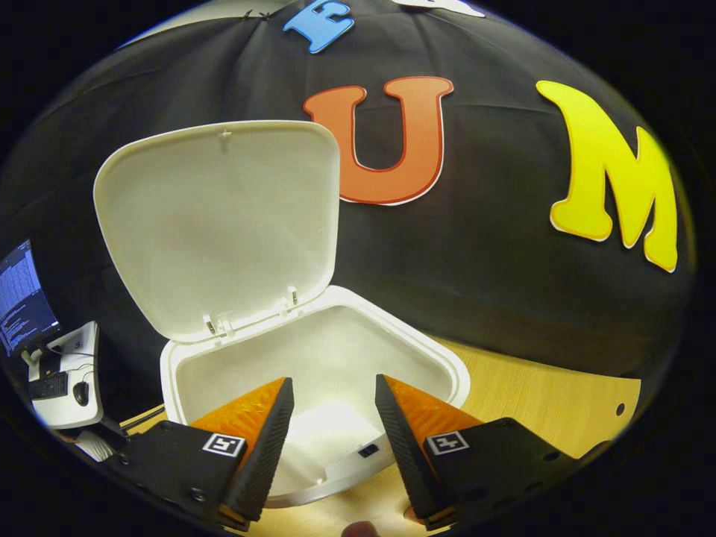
* **camera-to-lid seen at (215,223) distance:** 15.1 centimeters
* **the garbage bin seen at (319,358) ↔ the lid seen at (215,223) distance:** 22.2 centimeters
* **spatial distance the spot at (413,339) to the spot at (174,322):** 20.7 centimeters
* **the spot at (194,404) or the garbage bin seen at (319,358) in front:** the spot at (194,404)
* **the spot at (413,339) observed depth:** 18.5 centimeters
* **distance from camera to the spot at (212,427):** 6.7 centimeters
